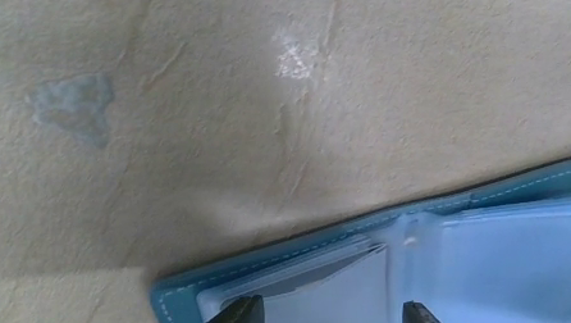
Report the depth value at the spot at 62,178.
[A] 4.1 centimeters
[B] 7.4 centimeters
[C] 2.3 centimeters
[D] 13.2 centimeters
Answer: [D] 13.2 centimeters
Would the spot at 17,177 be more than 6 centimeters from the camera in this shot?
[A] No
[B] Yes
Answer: [B] Yes
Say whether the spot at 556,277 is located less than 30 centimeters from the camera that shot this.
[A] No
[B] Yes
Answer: [B] Yes
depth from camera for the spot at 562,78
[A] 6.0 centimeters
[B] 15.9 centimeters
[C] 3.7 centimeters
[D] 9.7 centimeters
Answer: [B] 15.9 centimeters
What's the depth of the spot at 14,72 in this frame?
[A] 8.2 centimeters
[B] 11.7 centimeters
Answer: [B] 11.7 centimeters
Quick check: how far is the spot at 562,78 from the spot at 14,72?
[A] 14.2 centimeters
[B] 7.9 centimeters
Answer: [A] 14.2 centimeters
